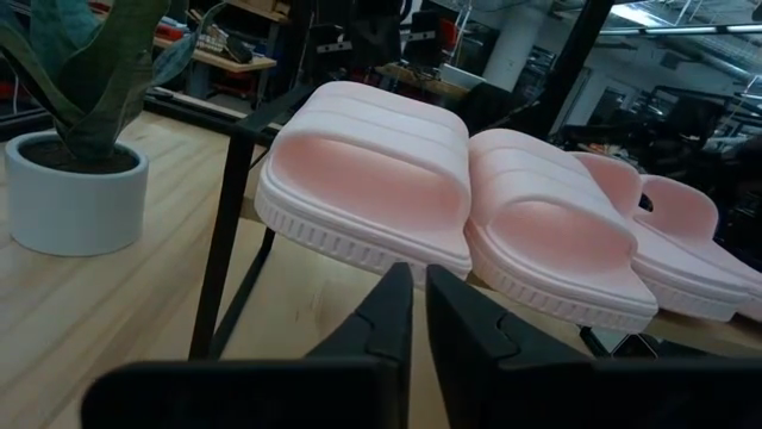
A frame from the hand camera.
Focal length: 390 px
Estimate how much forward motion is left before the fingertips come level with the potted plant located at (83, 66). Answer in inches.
7.4 in.
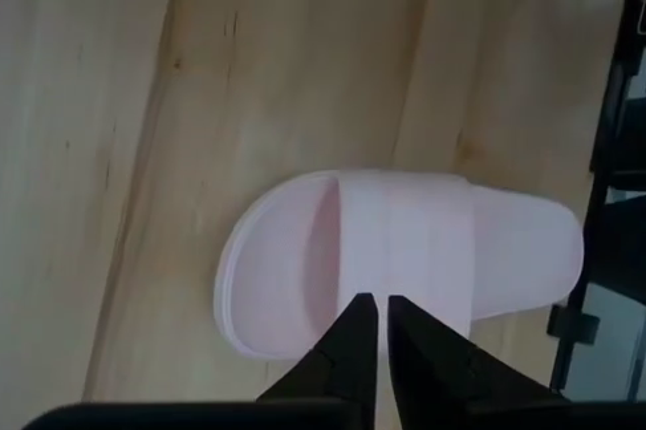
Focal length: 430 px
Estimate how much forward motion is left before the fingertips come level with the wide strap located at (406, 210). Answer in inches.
4.0 in.
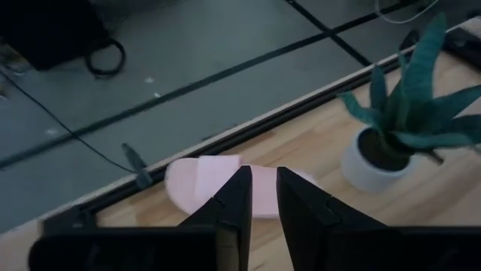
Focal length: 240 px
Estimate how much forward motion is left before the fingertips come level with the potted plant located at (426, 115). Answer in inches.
7.8 in.
